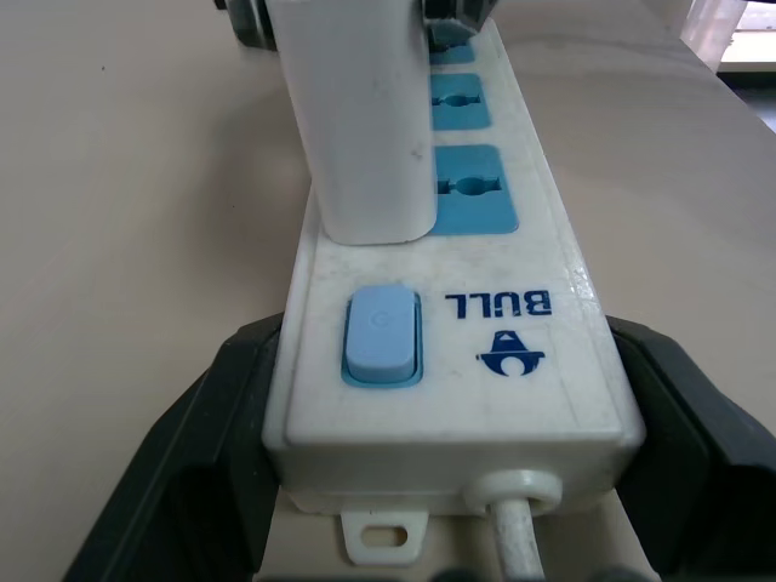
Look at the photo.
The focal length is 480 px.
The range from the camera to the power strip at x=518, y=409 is 0.07m.
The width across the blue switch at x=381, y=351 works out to 0.01m.
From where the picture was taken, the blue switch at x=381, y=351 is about 0.07m away.
